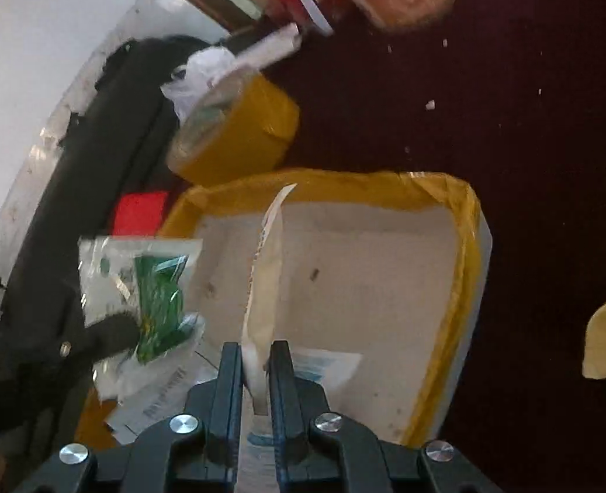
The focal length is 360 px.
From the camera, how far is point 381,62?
23.1cm

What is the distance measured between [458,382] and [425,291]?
40 millimetres

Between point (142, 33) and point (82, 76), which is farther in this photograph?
point (142, 33)

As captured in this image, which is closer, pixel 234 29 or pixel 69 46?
pixel 69 46

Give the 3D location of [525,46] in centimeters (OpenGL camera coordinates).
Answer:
(13.1, 11.3, -15.3)

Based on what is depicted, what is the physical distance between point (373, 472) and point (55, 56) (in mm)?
1561

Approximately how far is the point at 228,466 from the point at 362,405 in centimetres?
8.1

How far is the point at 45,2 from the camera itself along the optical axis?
0.907 metres

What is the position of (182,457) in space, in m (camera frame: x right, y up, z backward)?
(-0.026, -0.048, -0.068)

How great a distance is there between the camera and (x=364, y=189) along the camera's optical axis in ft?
0.490

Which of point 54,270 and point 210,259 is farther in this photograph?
point 54,270

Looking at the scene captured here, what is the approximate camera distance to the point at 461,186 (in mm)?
112

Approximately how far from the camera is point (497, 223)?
0.439 ft

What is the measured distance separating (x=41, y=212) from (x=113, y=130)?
14.74 inches

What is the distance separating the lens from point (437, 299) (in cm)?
13.5

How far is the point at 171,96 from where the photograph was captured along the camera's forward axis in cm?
82.4

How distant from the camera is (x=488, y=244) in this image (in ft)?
0.403
